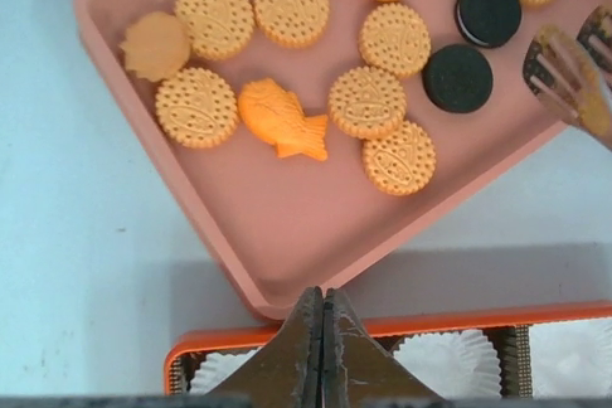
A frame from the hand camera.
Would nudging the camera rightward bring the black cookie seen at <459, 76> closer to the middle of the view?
Yes.
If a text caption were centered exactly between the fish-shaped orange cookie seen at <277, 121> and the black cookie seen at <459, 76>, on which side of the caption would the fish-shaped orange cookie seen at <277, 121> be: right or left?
Left.
